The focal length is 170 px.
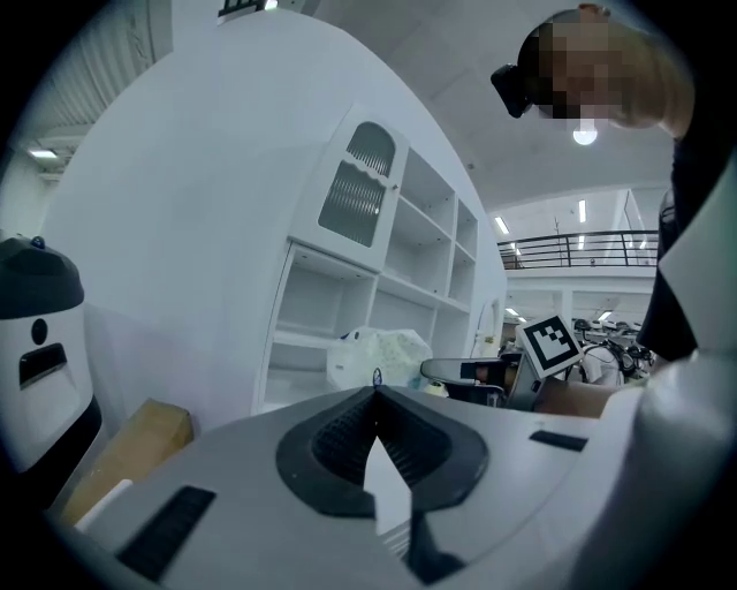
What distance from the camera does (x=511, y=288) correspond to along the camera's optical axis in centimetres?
341.9

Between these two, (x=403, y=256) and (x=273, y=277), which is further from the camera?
(x=403, y=256)

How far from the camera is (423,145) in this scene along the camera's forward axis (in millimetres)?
1092

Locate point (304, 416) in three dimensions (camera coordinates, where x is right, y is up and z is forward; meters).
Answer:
(-0.032, -0.057, 0.069)

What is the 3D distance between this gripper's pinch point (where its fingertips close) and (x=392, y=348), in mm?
110

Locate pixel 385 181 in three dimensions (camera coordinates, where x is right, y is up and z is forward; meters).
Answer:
(0.049, 0.414, 0.555)

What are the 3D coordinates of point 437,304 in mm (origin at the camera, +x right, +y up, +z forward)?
(366, -45, 935)

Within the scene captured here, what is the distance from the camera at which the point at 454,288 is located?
1036mm

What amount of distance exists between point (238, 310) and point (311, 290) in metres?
0.284

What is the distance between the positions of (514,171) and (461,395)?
585.8 centimetres

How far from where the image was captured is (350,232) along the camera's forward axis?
1.616ft

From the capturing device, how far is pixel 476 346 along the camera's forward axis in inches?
62.25

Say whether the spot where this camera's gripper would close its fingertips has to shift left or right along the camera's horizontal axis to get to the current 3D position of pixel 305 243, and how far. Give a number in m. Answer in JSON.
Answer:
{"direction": "left", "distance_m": 0.179}

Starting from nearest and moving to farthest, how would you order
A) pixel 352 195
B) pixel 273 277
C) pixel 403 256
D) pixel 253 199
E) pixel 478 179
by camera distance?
pixel 273 277 < pixel 352 195 < pixel 253 199 < pixel 403 256 < pixel 478 179

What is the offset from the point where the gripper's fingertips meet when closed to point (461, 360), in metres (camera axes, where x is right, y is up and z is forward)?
(0.101, -0.024, 0.081)

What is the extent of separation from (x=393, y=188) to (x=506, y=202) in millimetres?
5660

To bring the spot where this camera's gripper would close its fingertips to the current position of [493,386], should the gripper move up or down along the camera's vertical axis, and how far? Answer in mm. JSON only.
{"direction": "down", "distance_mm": 49}

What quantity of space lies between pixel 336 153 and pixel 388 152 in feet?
0.791

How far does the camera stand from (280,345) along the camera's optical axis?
619mm

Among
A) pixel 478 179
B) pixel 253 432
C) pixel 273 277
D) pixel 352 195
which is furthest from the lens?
pixel 478 179

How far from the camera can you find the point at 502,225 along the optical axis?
4.587 meters

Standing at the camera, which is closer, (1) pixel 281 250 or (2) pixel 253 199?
(1) pixel 281 250

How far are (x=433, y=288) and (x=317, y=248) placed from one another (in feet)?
2.027

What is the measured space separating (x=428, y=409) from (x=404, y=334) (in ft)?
0.508

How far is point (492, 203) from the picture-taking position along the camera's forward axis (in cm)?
423.0

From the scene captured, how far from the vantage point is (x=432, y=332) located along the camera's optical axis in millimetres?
1127

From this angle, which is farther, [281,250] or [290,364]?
[290,364]
